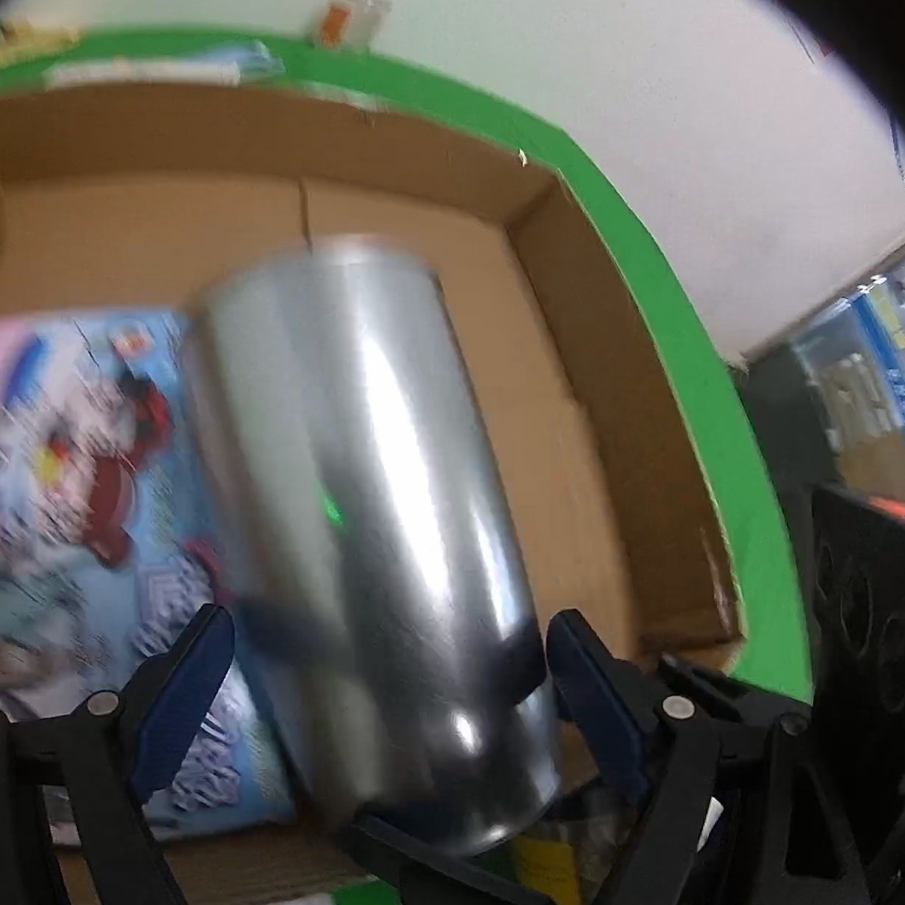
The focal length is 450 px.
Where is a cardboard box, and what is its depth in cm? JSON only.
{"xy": [89, 194], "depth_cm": 20.1}
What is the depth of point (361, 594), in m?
0.10
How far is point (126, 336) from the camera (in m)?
0.15
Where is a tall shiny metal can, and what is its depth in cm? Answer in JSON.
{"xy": [385, 614], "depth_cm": 10.3}
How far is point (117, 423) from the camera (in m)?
0.14
